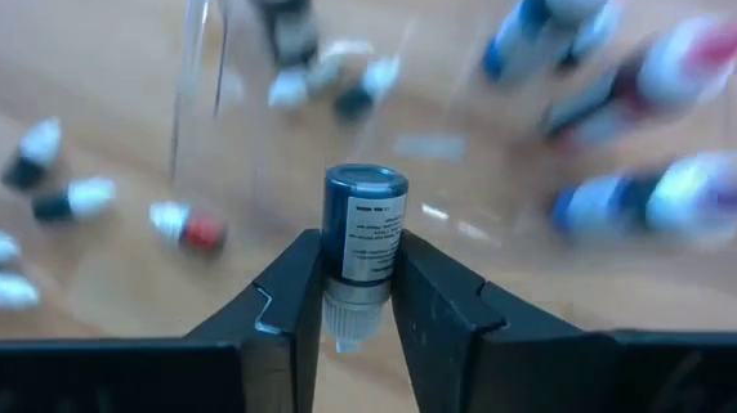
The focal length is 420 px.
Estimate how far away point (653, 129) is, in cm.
26.8
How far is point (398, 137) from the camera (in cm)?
27.3
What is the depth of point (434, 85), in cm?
27.8
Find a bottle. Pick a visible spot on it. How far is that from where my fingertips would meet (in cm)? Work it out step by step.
Where the fingertips would meet: pixel (364, 253), depth ≈ 10.9 cm
Bottle: pixel (670, 75), depth ≈ 17.6 cm
Ahead = object depth − fingertip depth = 17.6 − 10.9 = 6.7 cm
Right of the fingertips ≈ 13.6 cm
Down from the fingertips ≈ -6.3 cm
Distance = √(ahead² + right² + down²) = √(6.7² + 13.6² + (-6.3)²) = 16.4 cm
